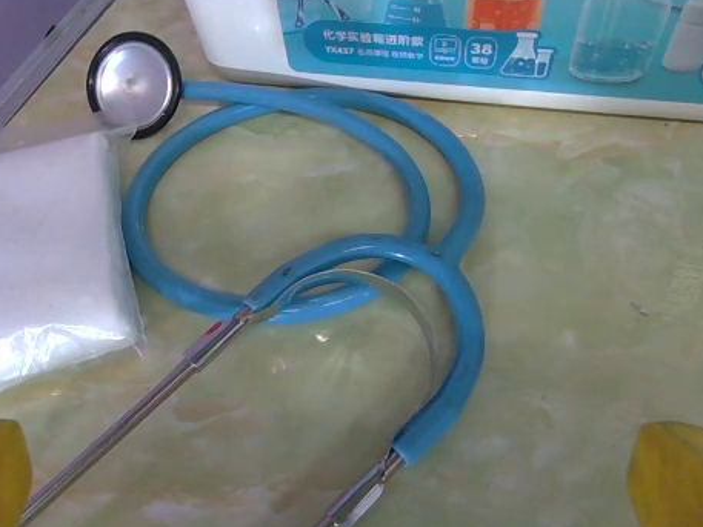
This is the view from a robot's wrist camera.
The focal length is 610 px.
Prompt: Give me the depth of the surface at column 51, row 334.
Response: Maybe 175 mm.

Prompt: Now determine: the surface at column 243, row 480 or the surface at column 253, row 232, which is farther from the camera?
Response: The farther one is the surface at column 253, row 232.

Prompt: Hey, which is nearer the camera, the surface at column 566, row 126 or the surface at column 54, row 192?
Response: Looks like the surface at column 54, row 192.

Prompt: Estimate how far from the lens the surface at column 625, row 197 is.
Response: It's roughly 221 mm from the lens.

